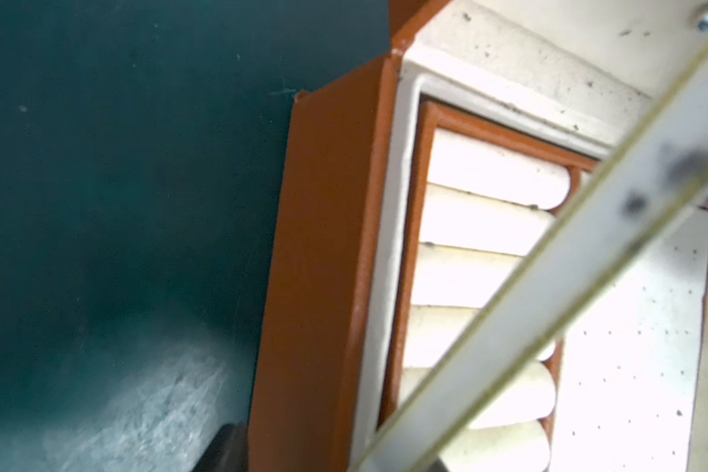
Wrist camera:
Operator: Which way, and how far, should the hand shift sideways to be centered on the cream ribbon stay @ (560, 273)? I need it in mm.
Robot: That's 32 mm to the right.
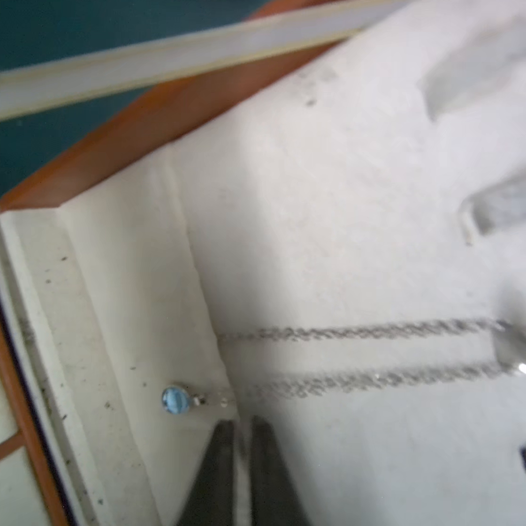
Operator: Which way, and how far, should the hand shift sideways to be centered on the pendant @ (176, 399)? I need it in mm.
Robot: That's 21 mm to the left.
